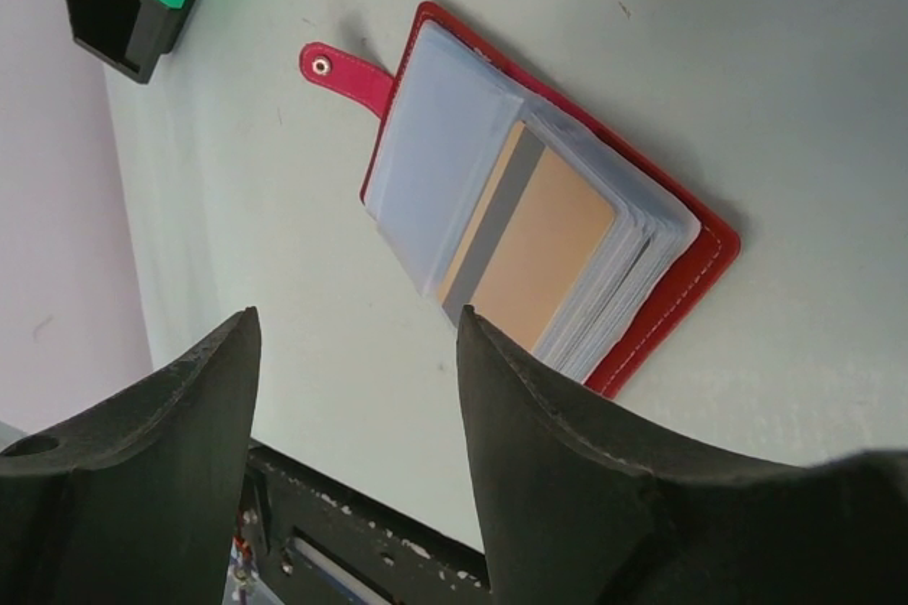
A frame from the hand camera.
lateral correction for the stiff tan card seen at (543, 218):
Right.
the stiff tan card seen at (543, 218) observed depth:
0.204 metres.
